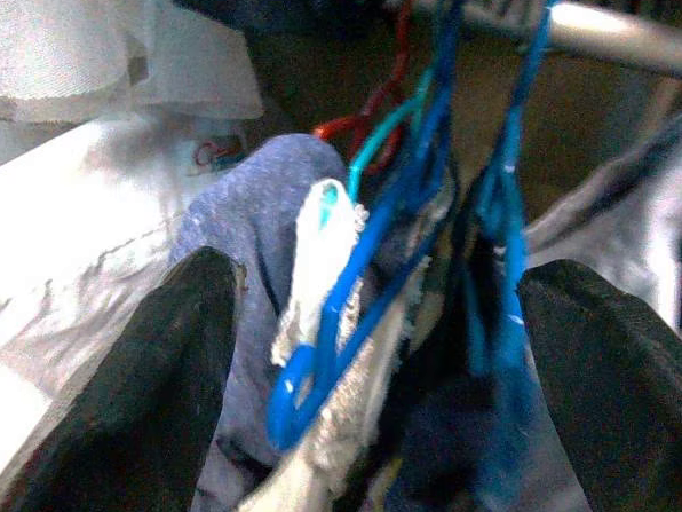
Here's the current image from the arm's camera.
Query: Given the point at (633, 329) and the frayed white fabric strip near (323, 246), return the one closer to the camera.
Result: the point at (633, 329)
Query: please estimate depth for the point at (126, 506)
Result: 6cm
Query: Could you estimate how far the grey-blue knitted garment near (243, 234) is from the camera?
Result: 17cm
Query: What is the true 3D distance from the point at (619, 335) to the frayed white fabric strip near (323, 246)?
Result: 11cm
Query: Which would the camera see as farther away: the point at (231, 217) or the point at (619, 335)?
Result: the point at (231, 217)
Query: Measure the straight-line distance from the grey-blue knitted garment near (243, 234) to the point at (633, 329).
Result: 13cm
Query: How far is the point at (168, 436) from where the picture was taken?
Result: 7cm
